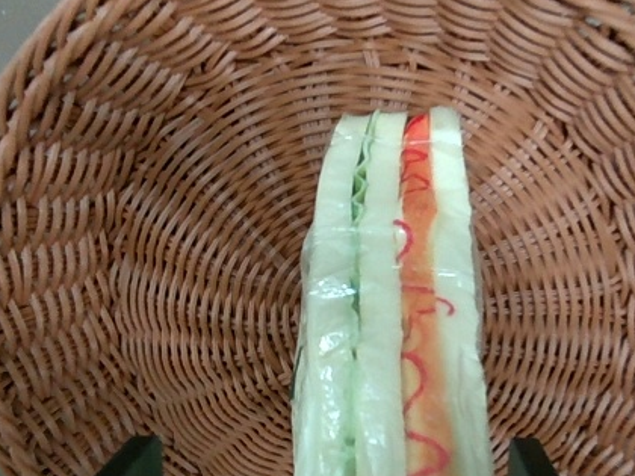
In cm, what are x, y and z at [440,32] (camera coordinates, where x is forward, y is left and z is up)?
(21.2, -4.5, 7.5)

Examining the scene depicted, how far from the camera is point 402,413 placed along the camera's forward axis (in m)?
0.142

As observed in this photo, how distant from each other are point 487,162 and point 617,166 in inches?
1.90

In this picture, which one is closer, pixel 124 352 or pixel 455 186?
pixel 455 186

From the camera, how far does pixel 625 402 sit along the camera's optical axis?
0.744 feet

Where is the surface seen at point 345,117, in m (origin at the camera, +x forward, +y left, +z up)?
(0.223, -0.011, 0.045)

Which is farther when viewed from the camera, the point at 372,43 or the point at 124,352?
the point at 124,352

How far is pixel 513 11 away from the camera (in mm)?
187

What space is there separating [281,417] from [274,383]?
1.6 centimetres

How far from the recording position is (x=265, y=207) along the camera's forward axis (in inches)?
9.74

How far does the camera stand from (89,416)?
0.836ft

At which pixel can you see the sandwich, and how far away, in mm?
(387,358), 150 mm

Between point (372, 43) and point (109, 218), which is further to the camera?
point (109, 218)

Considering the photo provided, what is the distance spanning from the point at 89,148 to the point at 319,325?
0.128 metres

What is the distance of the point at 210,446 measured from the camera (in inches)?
10.58

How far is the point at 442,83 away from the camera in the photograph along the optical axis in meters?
0.222

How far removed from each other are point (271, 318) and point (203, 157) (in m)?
0.073

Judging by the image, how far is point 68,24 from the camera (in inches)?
7.82
